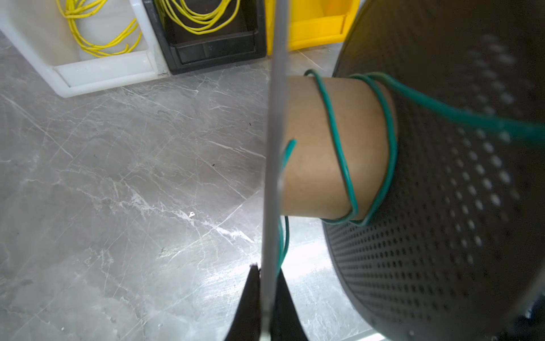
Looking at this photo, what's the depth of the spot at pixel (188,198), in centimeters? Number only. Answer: 24.6
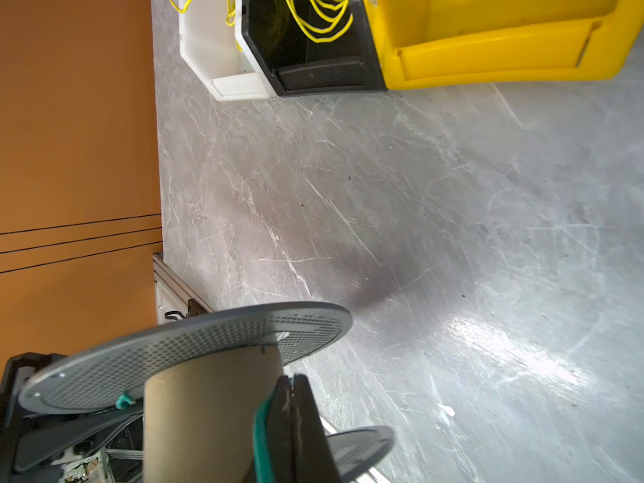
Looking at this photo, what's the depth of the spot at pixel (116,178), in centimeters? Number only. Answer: 56.3
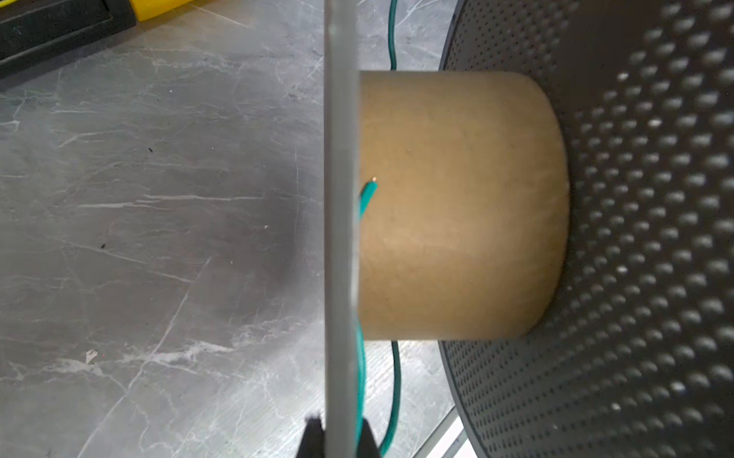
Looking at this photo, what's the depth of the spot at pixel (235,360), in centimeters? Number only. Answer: 26.3
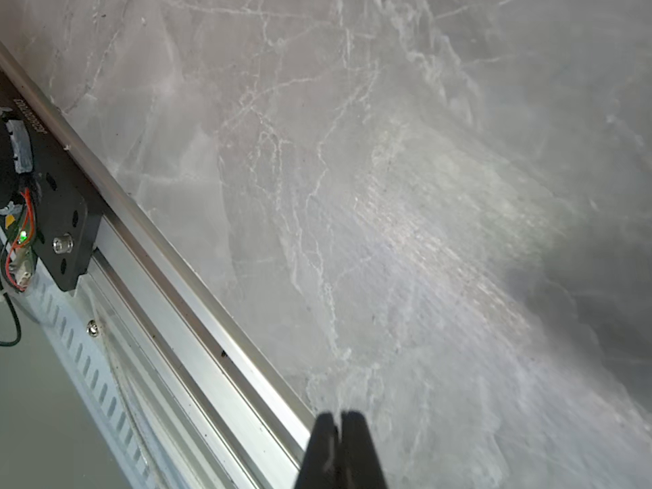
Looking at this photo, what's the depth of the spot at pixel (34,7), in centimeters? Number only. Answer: 29.5
